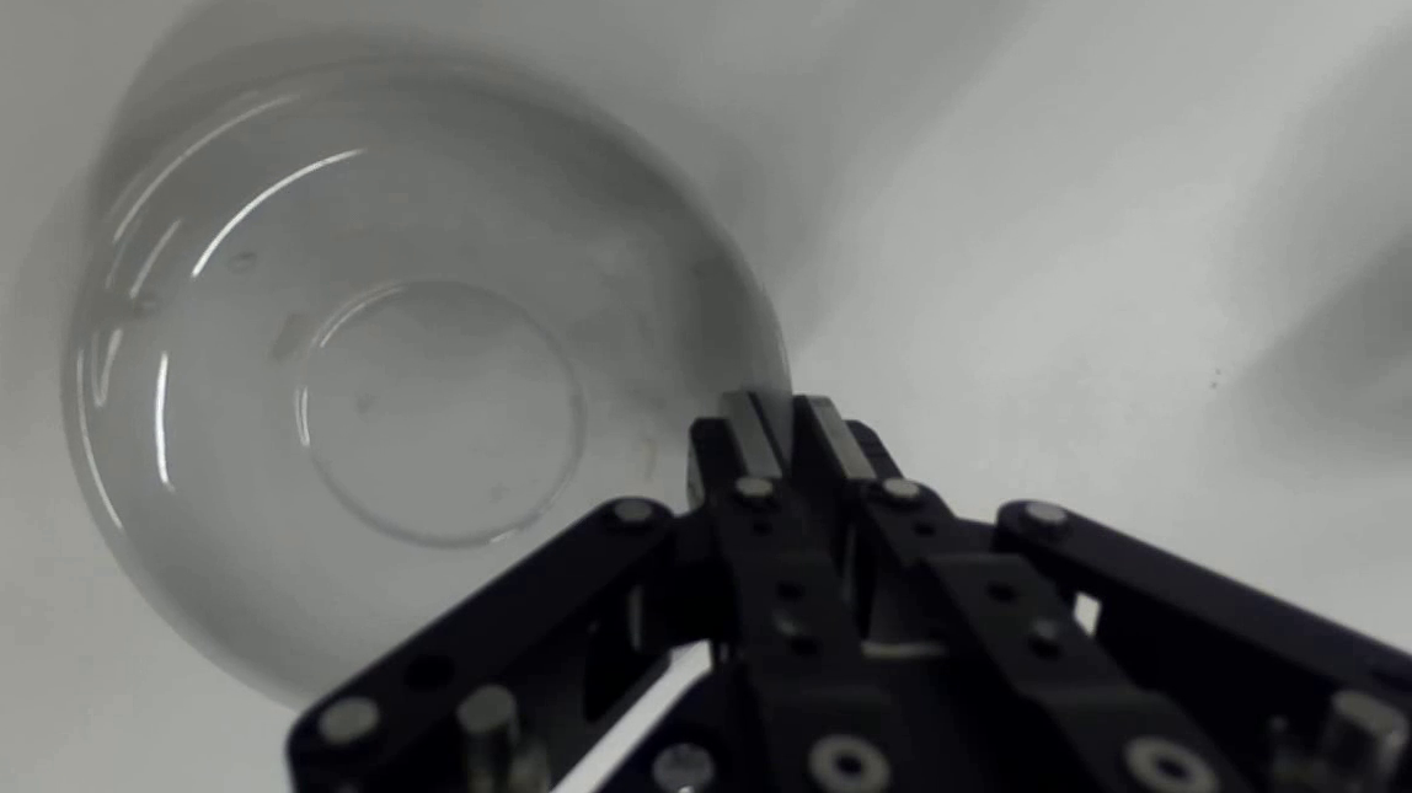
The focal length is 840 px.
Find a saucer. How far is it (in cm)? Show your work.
Location: (440, 412)
Edge pixels: (87, 496), (679, 186)
Size in the image = √((679 - 87)² + (496 - 186)²) = 668 px
Physical size ≈ 15.2 cm
Depth = focal length × physical size / size in the image = 840 × 15.2 / 668 = 19.1 cm
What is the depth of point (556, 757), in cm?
10.1
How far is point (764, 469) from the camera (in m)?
0.13
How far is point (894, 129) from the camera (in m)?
0.17
